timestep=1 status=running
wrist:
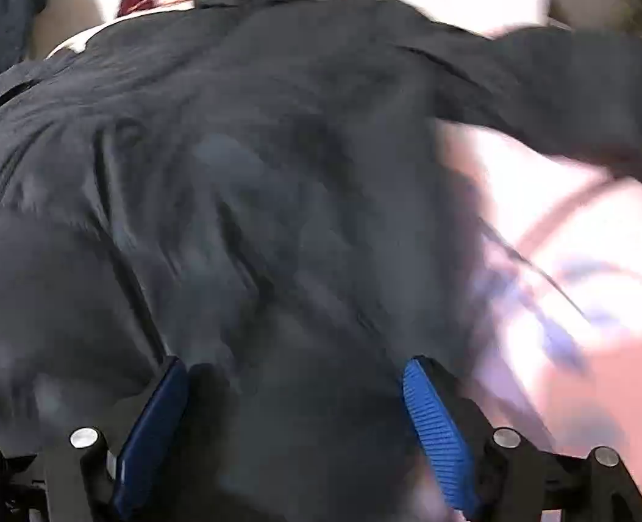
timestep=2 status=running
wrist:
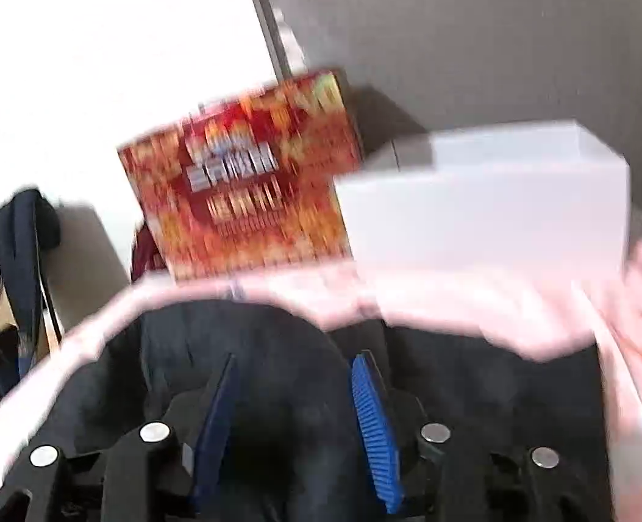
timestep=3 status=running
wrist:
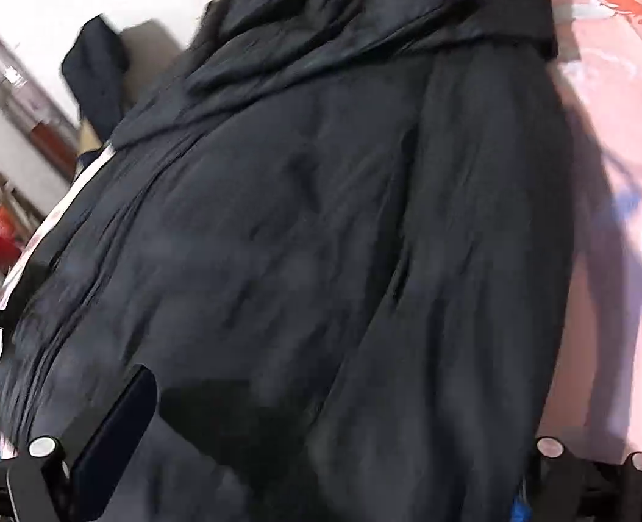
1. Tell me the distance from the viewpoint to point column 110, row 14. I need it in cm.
94.7 centimeters
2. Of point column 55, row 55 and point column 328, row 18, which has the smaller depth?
Point column 328, row 18
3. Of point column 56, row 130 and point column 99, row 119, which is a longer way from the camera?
Point column 56, row 130
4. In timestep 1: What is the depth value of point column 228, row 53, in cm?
25.3 centimeters
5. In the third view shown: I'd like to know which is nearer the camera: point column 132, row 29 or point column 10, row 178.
Point column 132, row 29
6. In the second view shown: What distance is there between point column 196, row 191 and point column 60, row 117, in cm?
62.7 centimeters
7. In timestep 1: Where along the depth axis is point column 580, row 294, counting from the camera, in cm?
15.5 centimeters
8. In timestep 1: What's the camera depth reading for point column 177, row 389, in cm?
9.7 centimeters
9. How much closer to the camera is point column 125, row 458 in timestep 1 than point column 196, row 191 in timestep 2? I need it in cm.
51.8 centimeters
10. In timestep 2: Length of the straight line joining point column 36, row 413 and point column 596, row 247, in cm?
73.4 centimeters
